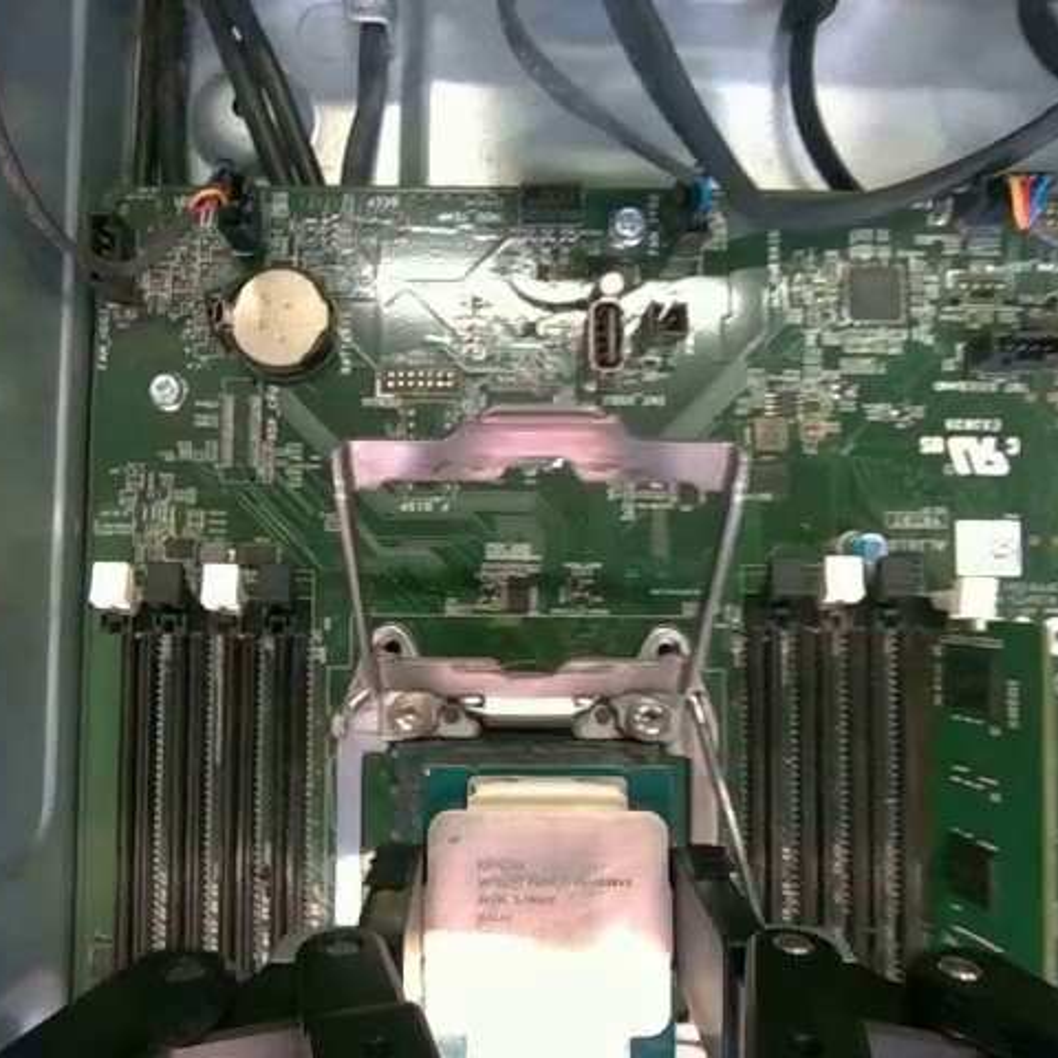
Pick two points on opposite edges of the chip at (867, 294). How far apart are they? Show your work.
Physical size ≈ 1.2 cm
Edge pixels: (847, 294), (904, 294)
Size in the image = 904 − 847 = 57 px
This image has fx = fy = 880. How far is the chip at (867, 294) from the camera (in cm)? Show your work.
Depth = focal length × physical size ÷ size in the image = 880 × 1.2 ÷ 57 = 18.5 cm
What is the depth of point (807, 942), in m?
0.11
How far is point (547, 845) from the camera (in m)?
0.15
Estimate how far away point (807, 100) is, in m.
0.19
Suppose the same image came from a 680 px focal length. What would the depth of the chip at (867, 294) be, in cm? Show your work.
Depth = focal length × physical size ÷ size in the image = 680 × 1.2 ÷ 57 = 14.3 cm
